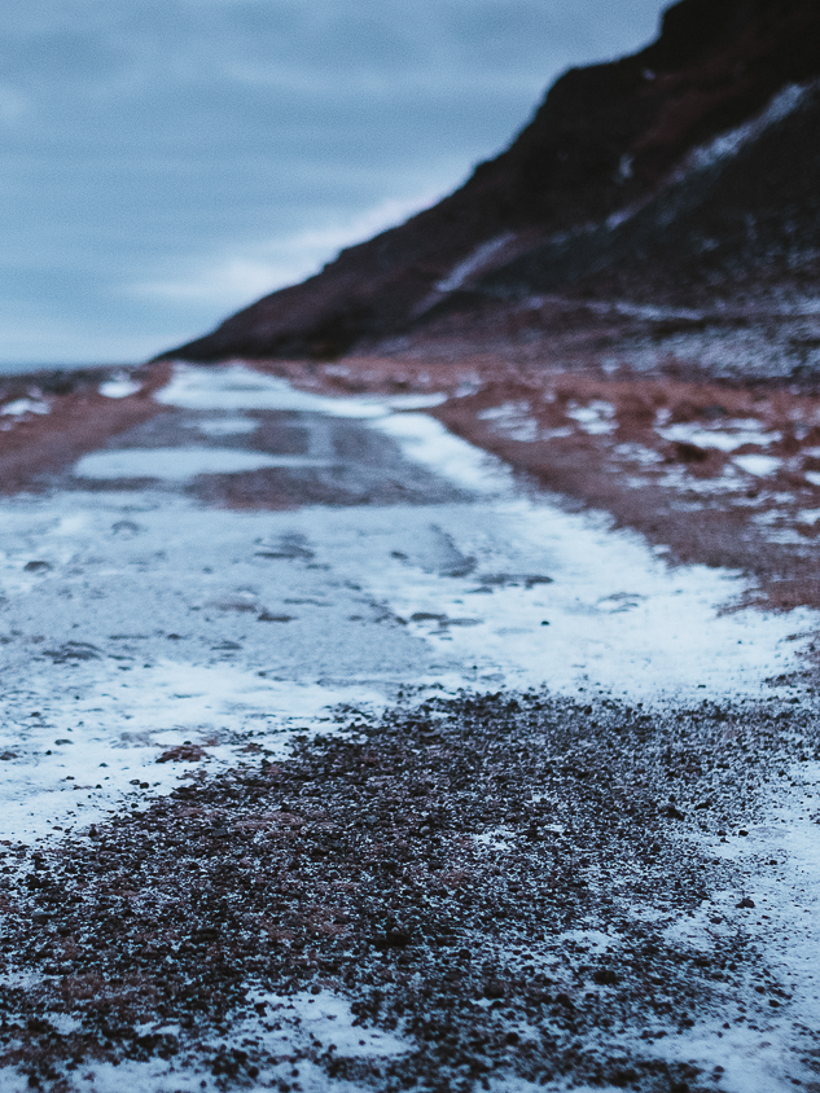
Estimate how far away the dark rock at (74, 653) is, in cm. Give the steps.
Edges: (42, 655), (97, 648)
Actual span ≈ 30.8 cm
Apparent span = √((97 - 42)² + (655 - 648)²) = 55 px
Focal length ≈ 1000 px
Depth = focal length · actual span / apparent span = 1000 · 30.8 / 55 = 560.0 cm
